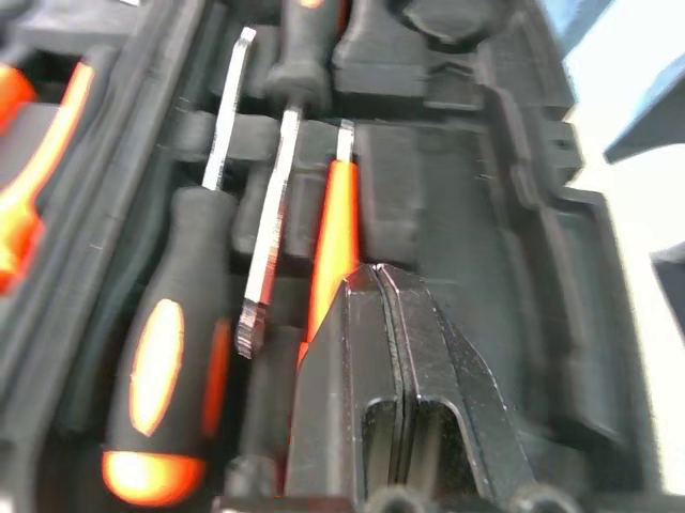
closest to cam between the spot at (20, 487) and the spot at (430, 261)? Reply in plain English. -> That's the spot at (20, 487).
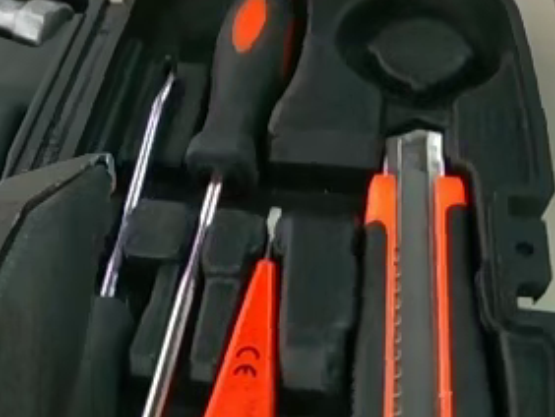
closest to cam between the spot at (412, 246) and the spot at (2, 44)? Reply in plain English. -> That's the spot at (412, 246).
